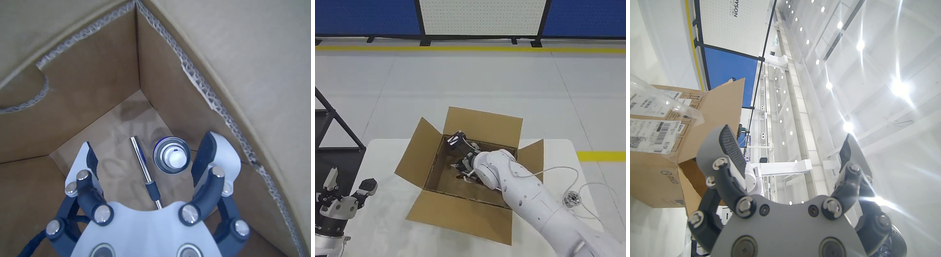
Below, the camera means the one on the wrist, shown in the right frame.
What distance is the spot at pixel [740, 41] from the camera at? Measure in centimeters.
About 191.4 centimeters.
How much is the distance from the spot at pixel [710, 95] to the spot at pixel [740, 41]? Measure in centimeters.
About 220.7 centimeters.
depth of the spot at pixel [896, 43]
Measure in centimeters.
About 287.9 centimeters.
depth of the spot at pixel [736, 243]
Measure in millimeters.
About 48 millimeters.
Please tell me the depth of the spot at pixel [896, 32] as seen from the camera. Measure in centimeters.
About 282.8 centimeters.
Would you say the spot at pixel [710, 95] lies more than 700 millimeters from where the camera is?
No.
